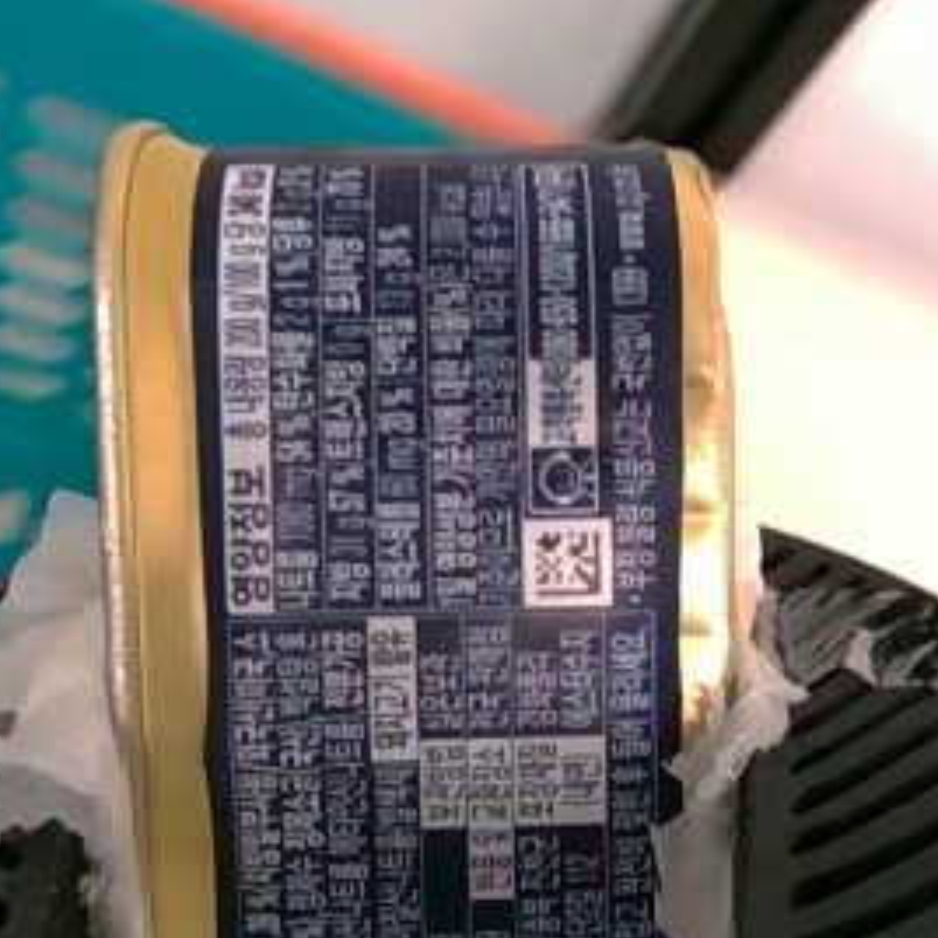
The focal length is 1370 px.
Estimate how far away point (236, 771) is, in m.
0.10
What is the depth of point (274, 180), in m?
0.10
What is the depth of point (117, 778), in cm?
9.8
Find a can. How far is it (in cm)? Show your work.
Pixel: (449, 666)
Endpoints: (111, 682), (741, 659)
Apparent span = √((741 - 111)² + (682 - 659)²) = 630 px
True span ≈ 4.6 cm
Distance = focal length · true span / apparent span = 1370 · 4.6 / 630 = 10.0 cm
